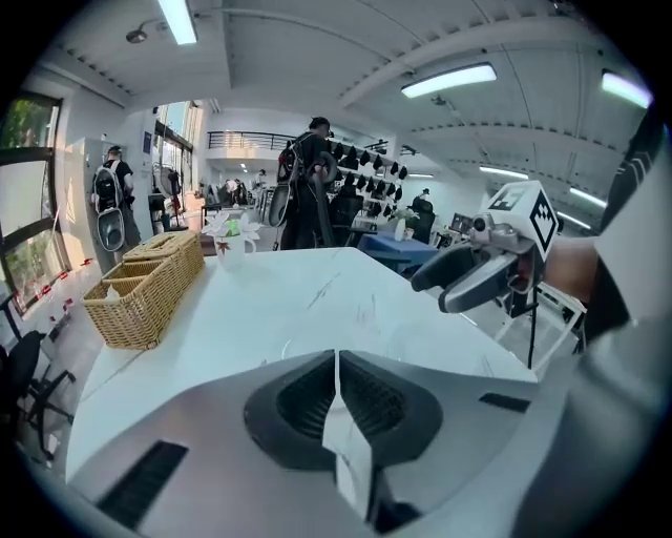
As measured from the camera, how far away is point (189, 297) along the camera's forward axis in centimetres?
25.6

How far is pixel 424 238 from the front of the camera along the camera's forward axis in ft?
7.15

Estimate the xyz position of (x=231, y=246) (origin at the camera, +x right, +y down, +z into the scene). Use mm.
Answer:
(-253, -62, 344)

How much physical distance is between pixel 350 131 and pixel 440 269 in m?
4.83

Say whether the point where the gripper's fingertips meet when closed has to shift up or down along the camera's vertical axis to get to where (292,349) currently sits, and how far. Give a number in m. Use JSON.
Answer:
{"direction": "down", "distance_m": 0.057}

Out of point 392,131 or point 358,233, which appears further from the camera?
point 392,131

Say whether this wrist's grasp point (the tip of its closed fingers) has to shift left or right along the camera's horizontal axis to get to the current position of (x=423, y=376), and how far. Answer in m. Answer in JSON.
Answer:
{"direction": "right", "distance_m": 0.032}

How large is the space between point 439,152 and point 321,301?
5.51 meters

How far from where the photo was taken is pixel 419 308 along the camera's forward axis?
0.33 metres

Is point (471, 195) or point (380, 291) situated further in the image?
point (471, 195)

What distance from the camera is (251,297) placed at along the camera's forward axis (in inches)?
11.56

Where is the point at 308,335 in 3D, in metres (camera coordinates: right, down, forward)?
(-0.042, 0.100, 0.234)

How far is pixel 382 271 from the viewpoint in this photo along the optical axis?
49.1cm

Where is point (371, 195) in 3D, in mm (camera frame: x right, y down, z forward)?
(726, -1530, 2971)

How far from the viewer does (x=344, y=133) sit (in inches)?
132.17

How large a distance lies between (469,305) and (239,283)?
1.337ft

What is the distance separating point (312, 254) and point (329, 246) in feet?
0.96

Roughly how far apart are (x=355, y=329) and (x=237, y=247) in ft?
1.10

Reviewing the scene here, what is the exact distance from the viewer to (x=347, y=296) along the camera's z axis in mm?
343

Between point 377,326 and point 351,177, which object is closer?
point 377,326

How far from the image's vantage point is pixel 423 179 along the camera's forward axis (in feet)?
14.93

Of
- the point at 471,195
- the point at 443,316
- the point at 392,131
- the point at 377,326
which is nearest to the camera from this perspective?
the point at 377,326

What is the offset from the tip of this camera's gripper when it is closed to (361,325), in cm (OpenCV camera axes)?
(3.9, 4.1, 15.9)

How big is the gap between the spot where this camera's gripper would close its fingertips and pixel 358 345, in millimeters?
135

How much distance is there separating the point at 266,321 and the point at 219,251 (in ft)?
0.78

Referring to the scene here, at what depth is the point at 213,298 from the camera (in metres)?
0.27

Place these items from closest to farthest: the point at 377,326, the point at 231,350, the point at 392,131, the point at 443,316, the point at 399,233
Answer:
1. the point at 231,350
2. the point at 377,326
3. the point at 443,316
4. the point at 399,233
5. the point at 392,131
